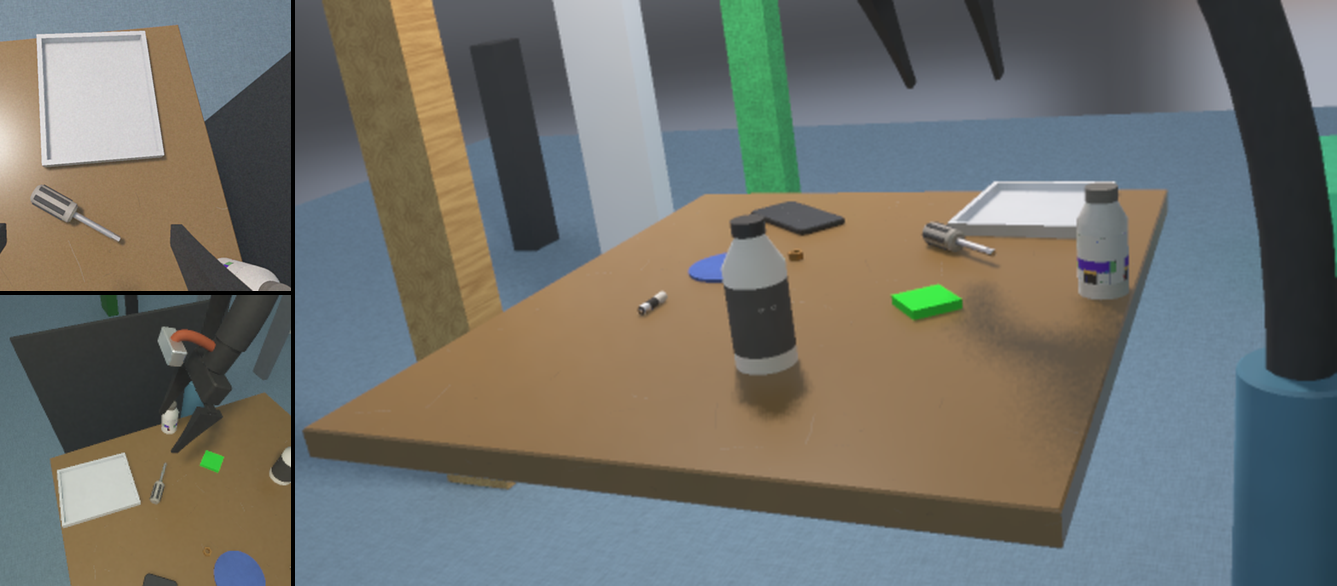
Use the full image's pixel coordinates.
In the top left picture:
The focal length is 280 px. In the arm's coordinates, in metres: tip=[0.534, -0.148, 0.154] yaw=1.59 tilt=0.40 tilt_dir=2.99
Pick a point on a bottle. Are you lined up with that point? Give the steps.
Bottle: at (254, 276)
Where the gripper would land: (87, 225)
Error right in the picture: about 0.163 m
Error up in the picture: about -0.045 m
Picture right, in the arm's axes = (cos(yaw), sin(yaw)) = (cos(1.59), sin(1.59)) = (-0.019, 1.000)
Picture up, in the arm's axes = (-sin(yaw), cos(yaw)) = (-1.000, -0.019)
Move = error right * picture right + error up * picture up = 0.163 * (-0.019, 1.000) + (-0.045) * (-1.000, -0.019) = (0.042, 0.164) m
Goal = tip + move = (0.534, -0.148) + (0.042, 0.164) = (0.576, 0.016) m
Length of the move = sqrt(0.042^2 + 0.164^2) = 0.169 m
Lined up (within 0.02 m)? 0.169 >= 0.02, so no
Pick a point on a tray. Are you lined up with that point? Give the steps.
Tray: at (97, 98)
Where the gripper would land: (87, 225)
Error right in the picture: about 0.008 m
Error up in the picture: about 0.169 m
Picture right, in the arm's axes = (cos(yaw), sin(yaw)) = (cos(1.59), sin(1.59)) = (-0.019, 1.000)
Picture up, in the arm's axes = (-sin(yaw), cos(yaw)) = (-1.000, -0.019)
Move = error right * picture right + error up * picture up = 0.008 * (-0.019, 1.000) + 0.169 * (-1.000, -0.019) = (-0.169, 0.005) m
Goal = tip + move = (0.534, -0.148) + (-0.169, 0.005) = (0.365, -0.143) m
Length of the move = sqrt((-0.169)^2 + 0.005^2) = 0.169 m
Lined up (within 0.02 m)? 0.169 >= 0.02, so no
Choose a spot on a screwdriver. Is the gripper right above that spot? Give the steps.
Screwdriver: at (64, 209)
Where the gripper would land: (87, 225)
Error right in the picture: about -0.027 m
Error up in the picture: about 0.019 m
Picture right, in the arm's axes = (cos(yaw), sin(yaw)) = (cos(1.59), sin(1.59)) = (-0.019, 1.000)
Picture up, in the arm's axes = (-sin(yaw), cos(yaw)) = (-1.000, -0.019)
Move = error right * picture right + error up * picture up = -0.027 * (-0.019, 1.000) + 0.019 * (-1.000, -0.019) = (-0.018, -0.027) m
Goal = tip + move = (0.534, -0.148) + (-0.018, -0.027) = (0.516, -0.175) m
Length of the move = sqrt((-0.018)^2 + (-0.027)^2) = 0.032 m
Lined up (within 0.02 m)? 0.032 >= 0.02, so no
